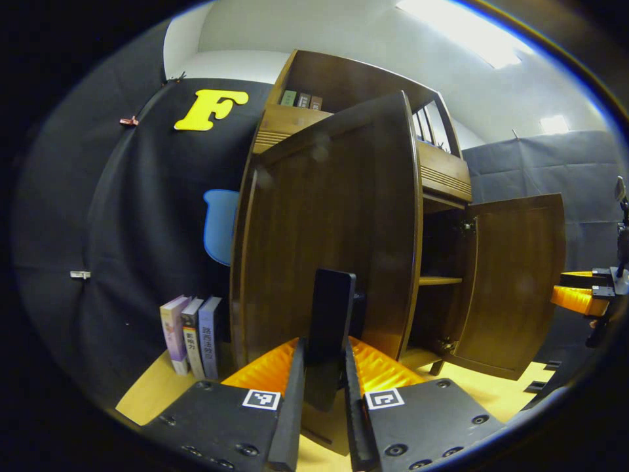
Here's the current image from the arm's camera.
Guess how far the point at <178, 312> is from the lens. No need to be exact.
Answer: Depth: 39 centimetres.
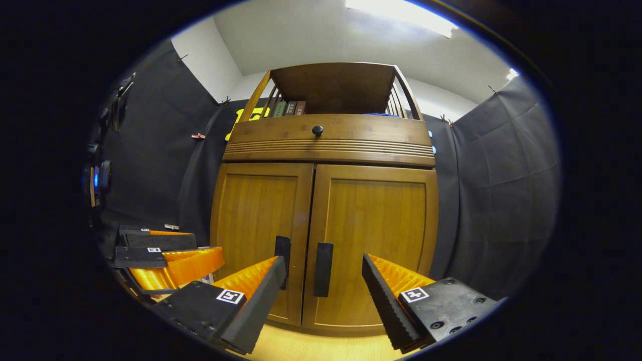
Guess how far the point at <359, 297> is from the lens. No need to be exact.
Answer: Depth: 26 centimetres.
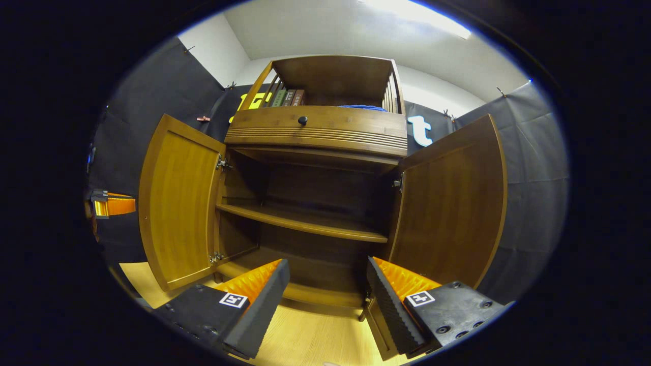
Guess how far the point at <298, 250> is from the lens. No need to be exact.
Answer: Depth: 73 centimetres.
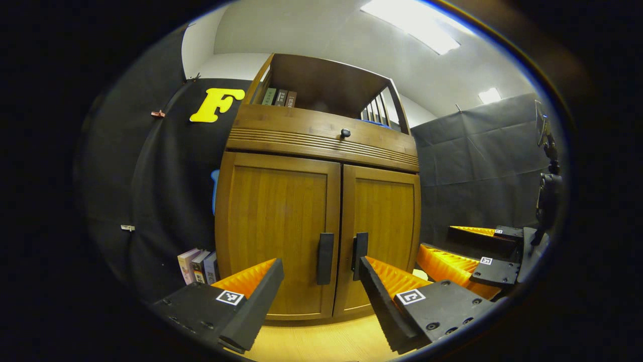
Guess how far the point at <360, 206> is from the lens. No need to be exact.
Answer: Depth: 38 centimetres.
